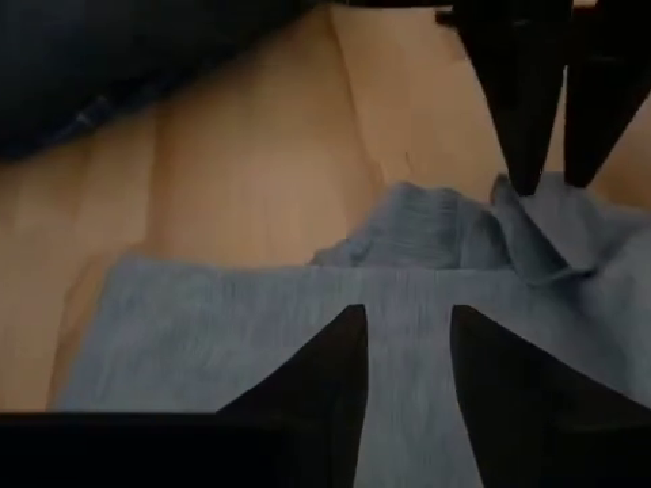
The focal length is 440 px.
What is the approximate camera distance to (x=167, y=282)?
24.8cm

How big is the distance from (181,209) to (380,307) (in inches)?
5.60

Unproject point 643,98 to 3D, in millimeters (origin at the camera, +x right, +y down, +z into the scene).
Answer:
(123, -56, 157)

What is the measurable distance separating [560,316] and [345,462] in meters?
0.14

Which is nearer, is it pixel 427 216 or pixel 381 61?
pixel 427 216

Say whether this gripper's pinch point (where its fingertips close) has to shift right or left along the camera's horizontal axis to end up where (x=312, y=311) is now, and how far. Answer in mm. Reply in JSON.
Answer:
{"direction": "left", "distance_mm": 27}

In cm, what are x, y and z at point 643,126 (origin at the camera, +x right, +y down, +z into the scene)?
(17.7, -6.6, 22.8)

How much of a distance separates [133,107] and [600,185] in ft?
1.02

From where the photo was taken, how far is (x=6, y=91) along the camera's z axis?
11.34 inches

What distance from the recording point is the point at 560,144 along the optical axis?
22.7 cm

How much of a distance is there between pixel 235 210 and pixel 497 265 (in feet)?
0.50

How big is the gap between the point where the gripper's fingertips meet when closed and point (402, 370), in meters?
0.09

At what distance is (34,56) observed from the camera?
0.28 metres

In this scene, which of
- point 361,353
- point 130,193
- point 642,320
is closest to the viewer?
point 361,353

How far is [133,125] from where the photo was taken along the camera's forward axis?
328 mm

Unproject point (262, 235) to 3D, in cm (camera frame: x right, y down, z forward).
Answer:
(-3.4, -0.5, 25.1)

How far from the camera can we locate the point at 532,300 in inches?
7.11

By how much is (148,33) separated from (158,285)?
0.15 metres

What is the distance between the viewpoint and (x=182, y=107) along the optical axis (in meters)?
0.33

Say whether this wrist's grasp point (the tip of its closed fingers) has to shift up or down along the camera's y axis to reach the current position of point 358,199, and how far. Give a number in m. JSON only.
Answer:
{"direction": "up", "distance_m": 0.044}

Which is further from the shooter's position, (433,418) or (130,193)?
(130,193)

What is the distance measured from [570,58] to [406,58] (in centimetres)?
14.2

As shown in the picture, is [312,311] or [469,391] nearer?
[469,391]

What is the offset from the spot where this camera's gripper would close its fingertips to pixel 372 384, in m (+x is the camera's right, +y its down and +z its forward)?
(-0.001, 0.041, 0.080)

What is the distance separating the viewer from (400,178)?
24.9cm

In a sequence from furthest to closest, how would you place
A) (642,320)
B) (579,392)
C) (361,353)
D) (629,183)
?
(629,183) → (642,320) → (361,353) → (579,392)

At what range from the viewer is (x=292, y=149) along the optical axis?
0.917 ft
